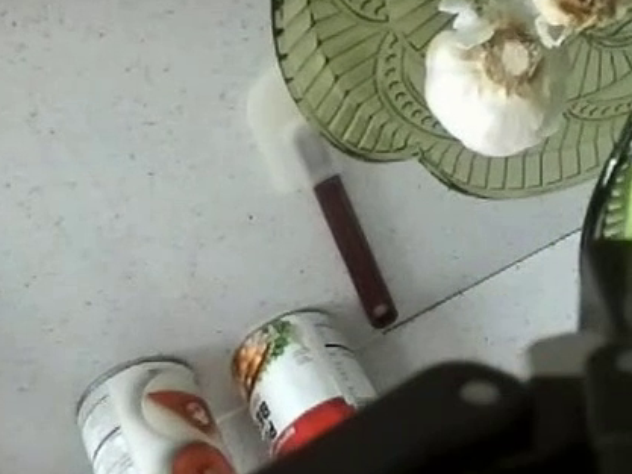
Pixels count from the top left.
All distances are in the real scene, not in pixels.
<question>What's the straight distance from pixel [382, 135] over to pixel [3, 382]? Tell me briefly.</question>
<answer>The distance separating pixel [382, 135] and pixel [3, 382] is roughly 11.6 inches.</answer>
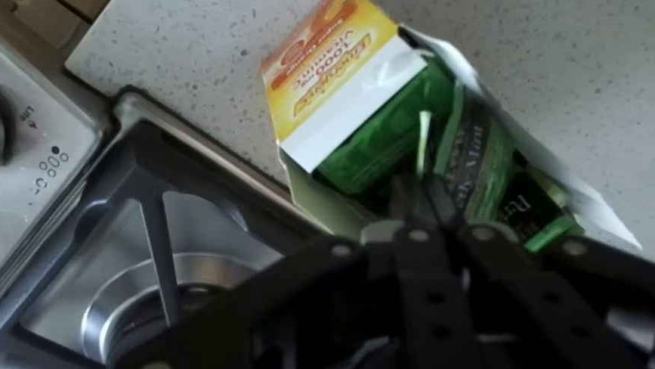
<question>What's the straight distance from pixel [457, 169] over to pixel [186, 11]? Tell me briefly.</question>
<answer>The distance separating pixel [457, 169] and pixel [186, 11] is roughly 6.8 inches.</answer>
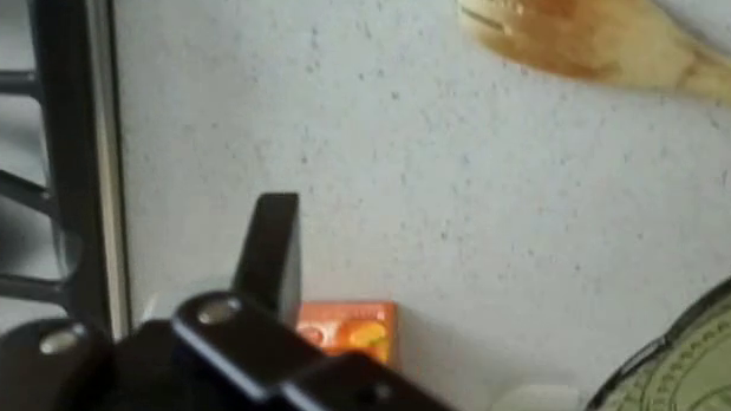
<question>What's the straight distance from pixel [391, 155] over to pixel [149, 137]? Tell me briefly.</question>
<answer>The distance separating pixel [391, 155] and pixel [149, 137] is roughly 5.0 inches.</answer>
